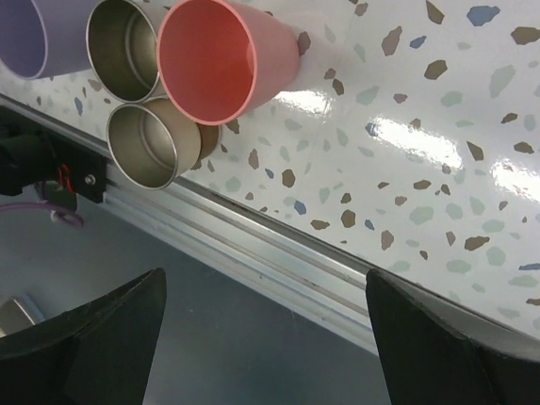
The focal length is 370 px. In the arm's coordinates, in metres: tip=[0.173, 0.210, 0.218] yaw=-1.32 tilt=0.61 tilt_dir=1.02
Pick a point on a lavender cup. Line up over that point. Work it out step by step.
Lavender cup: at (27, 49)
Where the gripper would land: (374, 156)
Offset right in the image ~ -0.303 m
Offset up in the image ~ 0.085 m
Image right, in the arm's axes = (cos(yaw), sin(yaw)) = (cos(-1.32), sin(-1.32)) = (0.248, -0.969)
Image up, in the arm's axes = (-sin(yaw), cos(yaw)) = (0.969, 0.248)
Move = offset right * image right + offset up * image up = -0.303 * (0.248, -0.969) + 0.085 * (0.969, 0.248) = (0.007, 0.315) m
Target = tip + move = (0.173, 0.210) + (0.007, 0.315) = (0.180, 0.525) m
Length of the move = sqrt(0.007**2 + 0.315**2) = 0.315 m
Lined up before moving (within 0.02 m)? 0.315 >= 0.02, so no
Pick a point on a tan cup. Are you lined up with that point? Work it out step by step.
Tan cup: at (155, 143)
Where the gripper would land: (374, 156)
Offset right in the image ~ -0.213 m
Offset up in the image ~ -0.003 m
Image right, in the arm's axes = (cos(yaw), sin(yaw)) = (cos(-1.32), sin(-1.32)) = (0.248, -0.969)
Image up, in the arm's axes = (-sin(yaw), cos(yaw)) = (0.969, 0.248)
Move = offset right * image right + offset up * image up = -0.213 * (0.248, -0.969) + (-0.003) * (0.969, 0.248) = (-0.056, 0.206) m
Target = tip + move = (0.173, 0.210) + (-0.056, 0.206) = (0.117, 0.416) m
Length of the move = sqrt((-0.056)**2 + 0.206**2) = 0.213 m
Lined up (within 0.02 m)? 0.213 >= 0.02, so no
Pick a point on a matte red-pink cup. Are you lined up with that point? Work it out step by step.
Matte red-pink cup: at (228, 56)
Where the gripper would land: (374, 156)
Offset right in the image ~ -0.114 m
Offset up in the image ~ 0.079 m
Image right, in the arm's axes = (cos(yaw), sin(yaw)) = (cos(-1.32), sin(-1.32)) = (0.248, -0.969)
Image up, in the arm's axes = (-sin(yaw), cos(yaw)) = (0.969, 0.248)
Move = offset right * image right + offset up * image up = -0.114 * (0.248, -0.969) + 0.079 * (0.969, 0.248) = (0.048, 0.130) m
Target = tip + move = (0.173, 0.210) + (0.048, 0.130) = (0.221, 0.340) m
Length of the move = sqrt(0.048**2 + 0.130**2) = 0.139 m
Lined up (within 0.02 m)? 0.139 >= 0.02, so no
